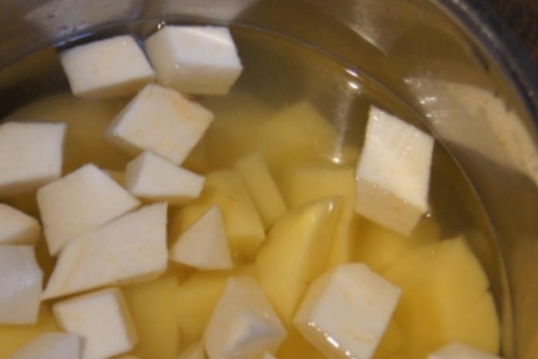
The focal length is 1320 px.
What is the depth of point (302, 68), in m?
0.392
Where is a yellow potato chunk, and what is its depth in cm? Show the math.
Pixel: (444, 299)
Opposite edges: (422, 247), (461, 342)
Apparent size = sqrt((461 - 422)**2 + (342 - 247)**2) = 103 px
True size ~ 2.7 cm
Depth = focal length * true size / apparent size = 1320 * 2.7 / 103 = 34.6 cm
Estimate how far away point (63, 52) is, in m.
0.380
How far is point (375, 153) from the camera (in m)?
0.363
